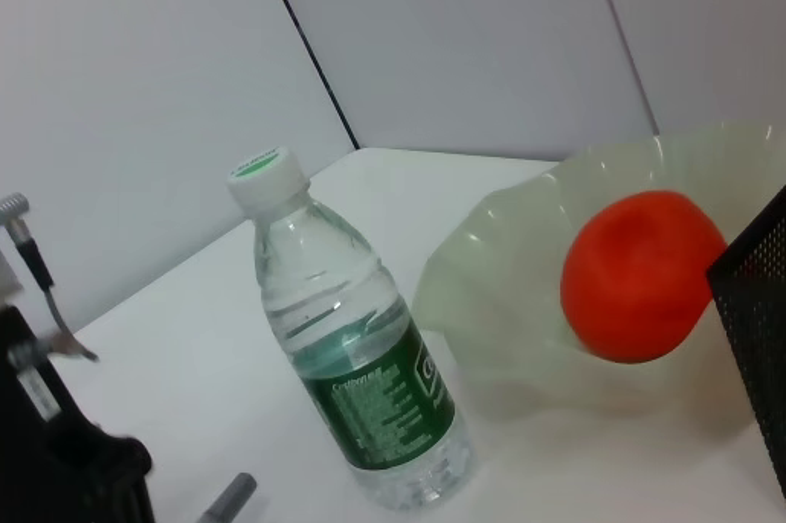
1. How long is the bottle in actual size in centimeters? Say it as you would aloud.
Eighteen centimetres.
2. Distance of the bottle from the lens in centimeters? Say it as you would aloud.
Forty centimetres.
3. Give me the width of the bottle, please. (Unit: centimeters) Say it as you would aloud.
Six centimetres.
